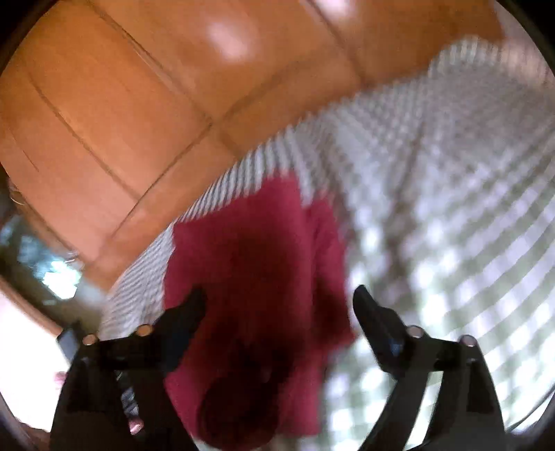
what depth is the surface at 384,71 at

395 millimeters

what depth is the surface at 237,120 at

488 millimeters

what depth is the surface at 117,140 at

436 millimeters

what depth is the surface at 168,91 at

391 millimeters

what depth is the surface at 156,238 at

699 millimeters

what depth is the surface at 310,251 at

206 millimeters

